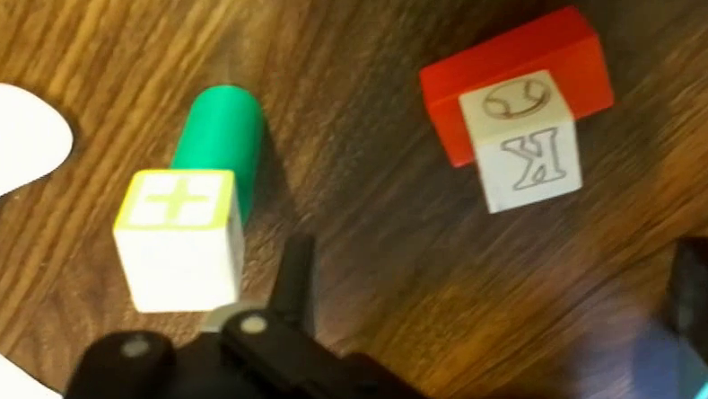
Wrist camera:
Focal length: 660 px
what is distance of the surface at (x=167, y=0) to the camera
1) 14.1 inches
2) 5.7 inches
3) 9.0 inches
3
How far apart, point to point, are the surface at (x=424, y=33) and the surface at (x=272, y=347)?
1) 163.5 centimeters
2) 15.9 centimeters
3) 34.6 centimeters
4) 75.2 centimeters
2
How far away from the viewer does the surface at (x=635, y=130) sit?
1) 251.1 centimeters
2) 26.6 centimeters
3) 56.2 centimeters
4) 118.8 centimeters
2
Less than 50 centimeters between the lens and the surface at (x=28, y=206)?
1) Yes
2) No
1
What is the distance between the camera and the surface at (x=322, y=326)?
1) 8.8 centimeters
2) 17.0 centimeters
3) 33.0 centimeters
3
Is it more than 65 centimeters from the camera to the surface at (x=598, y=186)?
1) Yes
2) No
2
